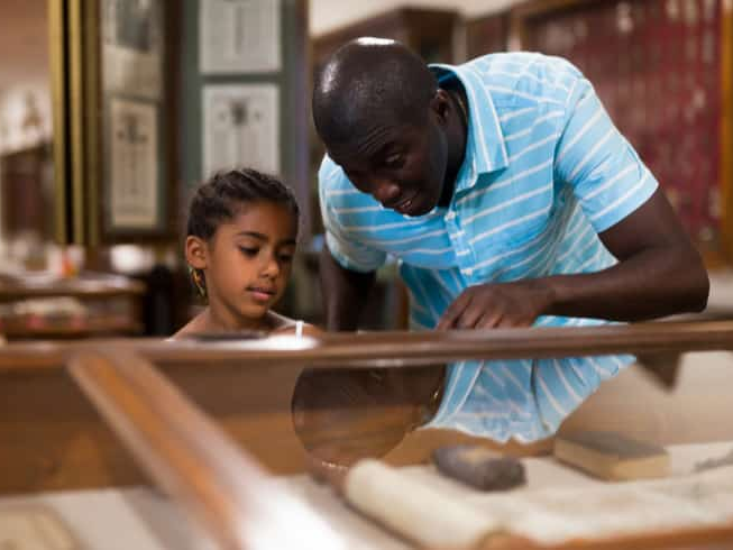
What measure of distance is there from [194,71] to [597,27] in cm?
241

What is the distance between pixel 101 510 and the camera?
933 millimetres

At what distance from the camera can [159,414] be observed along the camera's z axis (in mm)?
813

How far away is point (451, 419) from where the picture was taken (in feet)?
3.69

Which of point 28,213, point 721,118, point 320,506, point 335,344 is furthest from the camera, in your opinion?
point 28,213

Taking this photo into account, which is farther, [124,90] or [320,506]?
[124,90]

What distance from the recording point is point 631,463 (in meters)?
1.05

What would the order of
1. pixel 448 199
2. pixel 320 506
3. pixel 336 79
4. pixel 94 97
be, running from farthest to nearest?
pixel 94 97 → pixel 448 199 → pixel 336 79 → pixel 320 506

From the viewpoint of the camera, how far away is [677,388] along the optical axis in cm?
133

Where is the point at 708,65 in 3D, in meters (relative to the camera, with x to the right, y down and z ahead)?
(1.57, -0.96, 4.74)

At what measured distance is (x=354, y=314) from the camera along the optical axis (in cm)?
199

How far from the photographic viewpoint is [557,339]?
1.11 metres

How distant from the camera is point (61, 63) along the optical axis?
11.9 feet

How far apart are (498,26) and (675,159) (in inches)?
69.1

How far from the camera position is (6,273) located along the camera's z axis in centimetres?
774

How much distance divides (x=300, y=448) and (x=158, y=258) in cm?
599

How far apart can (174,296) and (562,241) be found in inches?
175

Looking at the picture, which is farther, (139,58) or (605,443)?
(139,58)

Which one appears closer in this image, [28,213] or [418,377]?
[418,377]

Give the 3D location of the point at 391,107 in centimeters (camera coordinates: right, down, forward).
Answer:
(3, -22, 136)

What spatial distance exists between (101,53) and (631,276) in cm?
280

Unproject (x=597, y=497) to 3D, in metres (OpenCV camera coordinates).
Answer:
(0.21, 0.21, 0.96)

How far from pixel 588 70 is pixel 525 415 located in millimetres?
4710
